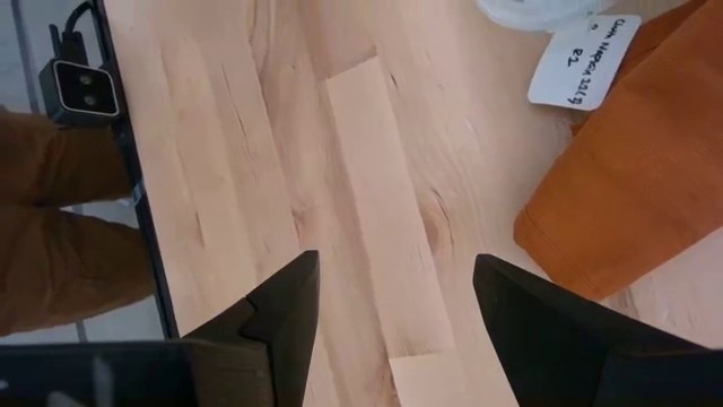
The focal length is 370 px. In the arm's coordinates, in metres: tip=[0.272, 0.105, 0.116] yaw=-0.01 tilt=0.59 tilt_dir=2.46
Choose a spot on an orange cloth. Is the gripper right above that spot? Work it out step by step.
Orange cloth: at (633, 193)
Going straight down, the gripper lands at: (470, 238)
Error right in the picture: about 0.073 m
Error up in the picture: about 0.025 m
Picture right, in the arm's axes = (cos(yaw), sin(yaw)) = (cos(-0.01), sin(-0.01)) = (1.000, -0.010)
Picture up, in the arm's axes = (-sin(yaw), cos(yaw)) = (0.010, 1.000)
Move = error right * picture right + error up * picture up = 0.073 * (1.000, -0.010) + 0.025 * (0.010, 1.000) = (0.073, 0.024) m
Goal = tip + move = (0.272, 0.105) + (0.073, 0.024) = (0.345, 0.129) m
Distance to move = sqrt(0.073^2 + 0.024^2) = 0.077 m
Lined up (within 0.02 m)? 0.077 >= 0.02, so no
